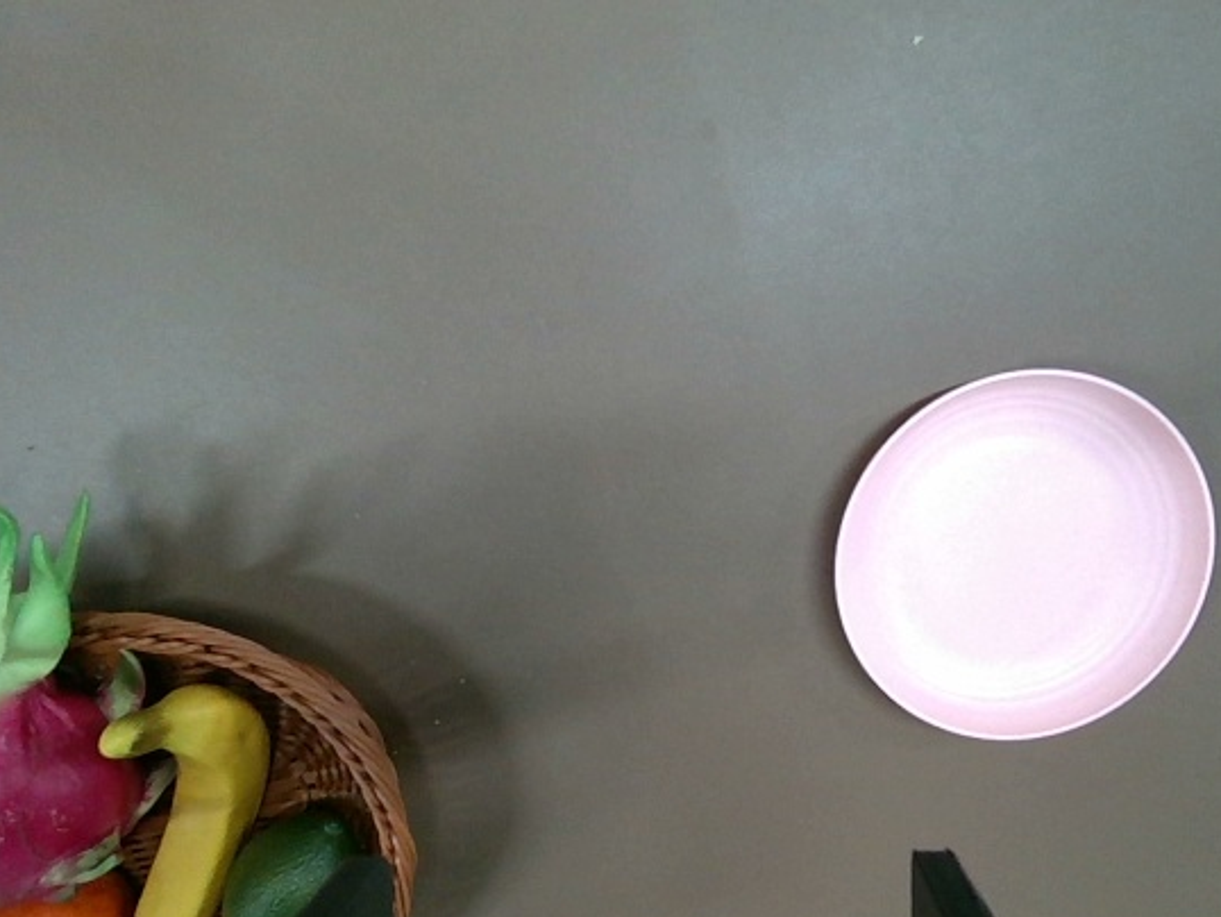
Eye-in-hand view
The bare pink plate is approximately 7.7 inches in width.
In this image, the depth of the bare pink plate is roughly 18.3 inches.
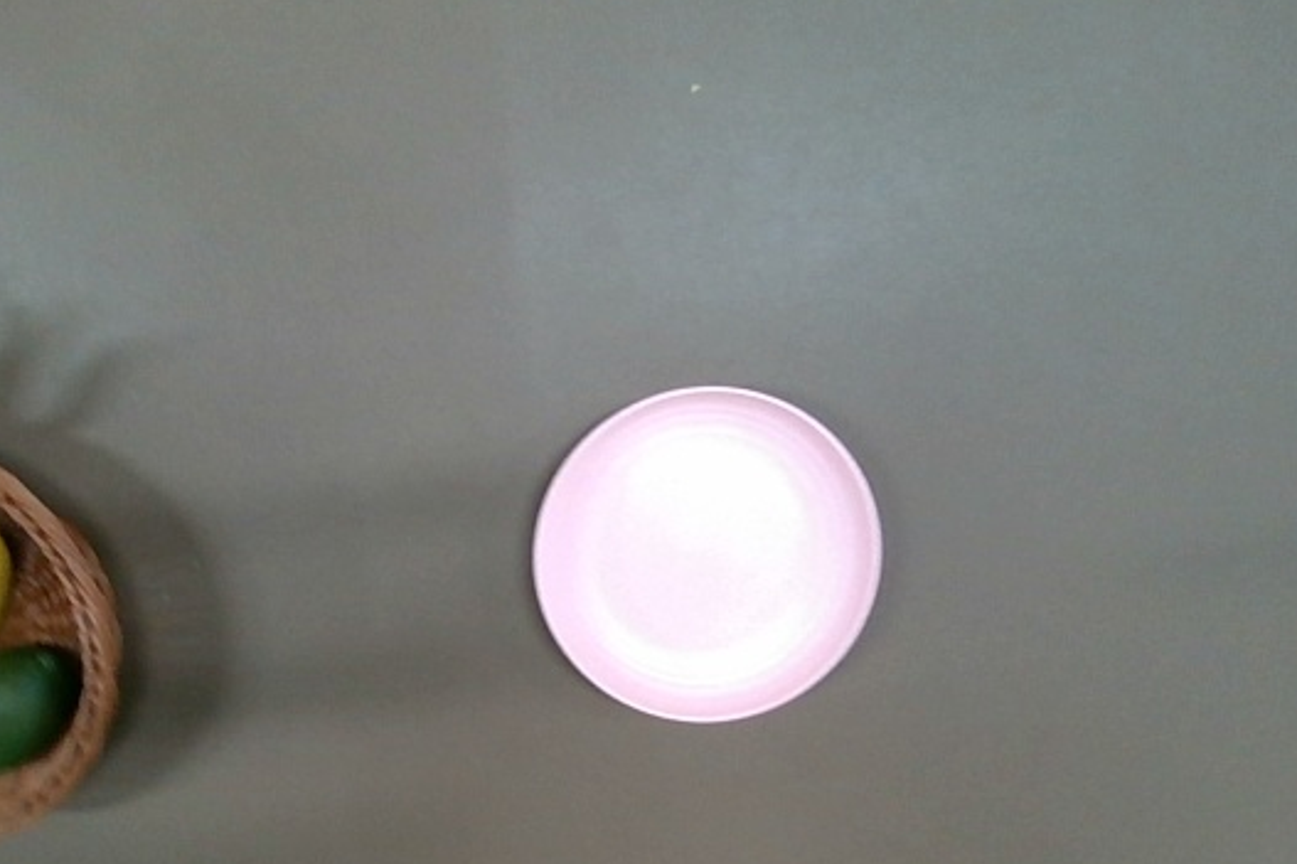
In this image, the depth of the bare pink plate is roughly 22.1 inches.
